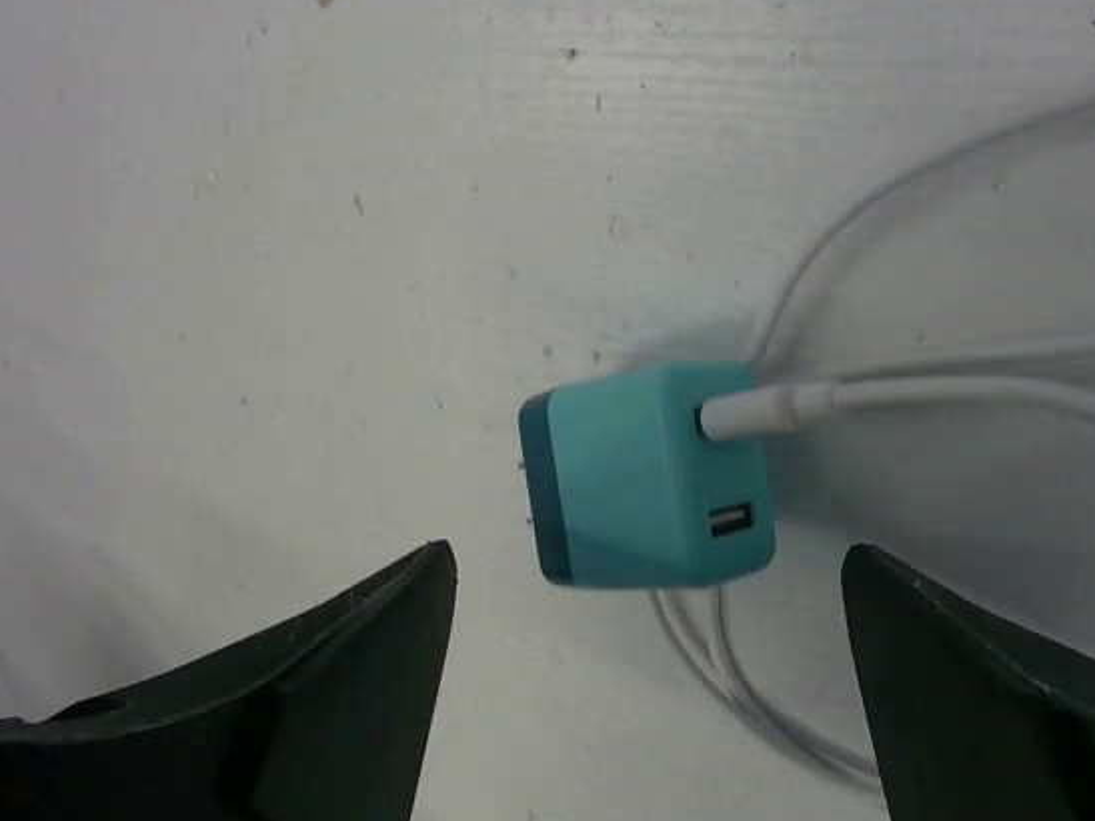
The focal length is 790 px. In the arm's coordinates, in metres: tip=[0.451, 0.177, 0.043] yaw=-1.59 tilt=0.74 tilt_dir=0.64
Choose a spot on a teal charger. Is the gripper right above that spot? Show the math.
Teal charger: pixel (649, 477)
Going straight down, the gripper lands at: (647, 563)
Error right in the picture ≈ 0.005 m
Error up in the picture ≈ 0.020 m
Picture right, in the arm's axes = (cos(yaw), sin(yaw)) = (cos(-1.59), sin(-1.59)) = (-0.019, -1.000)
Picture up, in the arm's axes = (-sin(yaw), cos(yaw)) = (1.000, -0.019)
Move = error right * picture right + error up * picture up = 0.005 * (-0.019, -1.000) + 0.020 * (1.000, -0.019) = (0.020, -0.005) m
Target = tip + move = (0.451, 0.177) + (0.020, -0.005) = (0.471, 0.172) m
Length of the move = sqrt(0.020^2 + (-0.005)^2) = 0.021 m
Lined up (within 0.02 m)? 0.021 >= 0.02, so no
